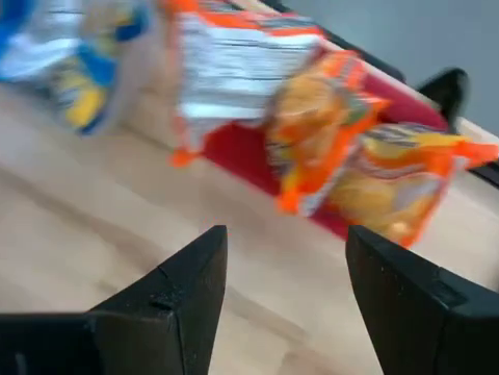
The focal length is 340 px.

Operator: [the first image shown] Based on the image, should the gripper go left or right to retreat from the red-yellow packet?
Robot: Left.
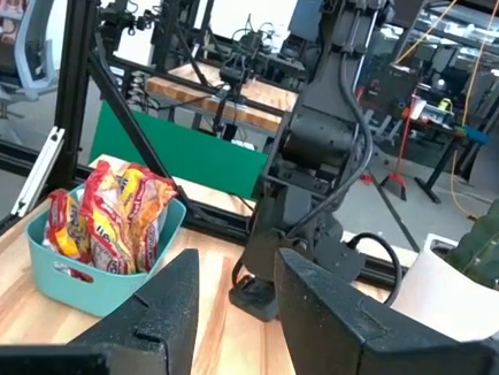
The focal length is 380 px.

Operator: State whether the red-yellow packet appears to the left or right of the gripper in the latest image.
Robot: Left.
